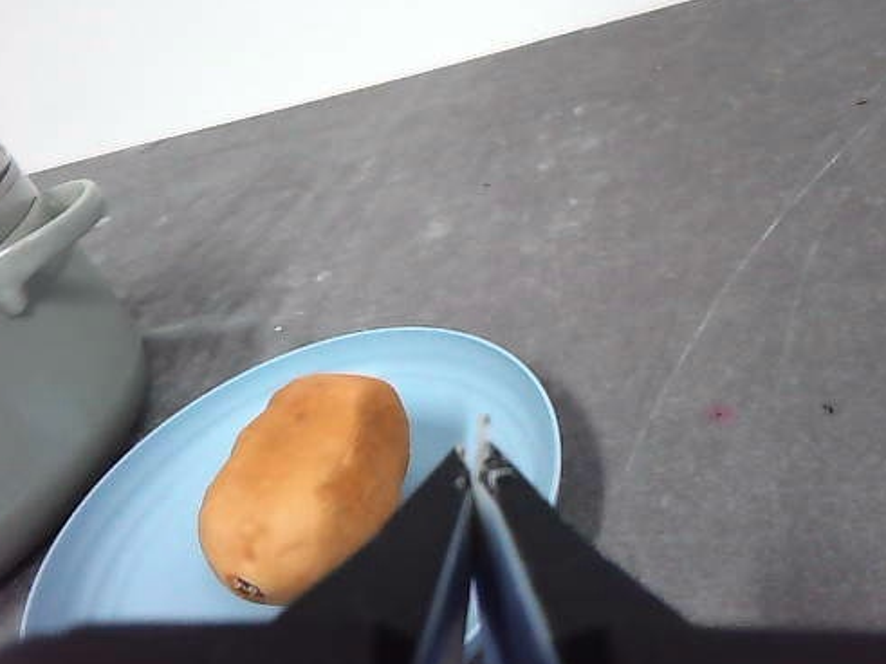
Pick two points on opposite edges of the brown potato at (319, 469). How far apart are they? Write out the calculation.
Physical span ≈ 8.5 cm
Endpoints: (222, 579), (392, 388)
Span in pixels = √((392 − 222)² + (579 − 388)²) = 256 px
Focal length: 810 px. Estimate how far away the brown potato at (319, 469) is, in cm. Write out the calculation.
Depth = focal length × physical span / span in pixels = 810 × 8.5 / 256 = 26.9 cm
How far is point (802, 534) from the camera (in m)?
0.25
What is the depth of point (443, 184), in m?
0.55
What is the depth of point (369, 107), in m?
0.75
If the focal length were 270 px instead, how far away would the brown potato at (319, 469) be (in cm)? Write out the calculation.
Depth = focal length × physical span / span in pixels = 270 × 8.5 / 256 = 9.0 cm
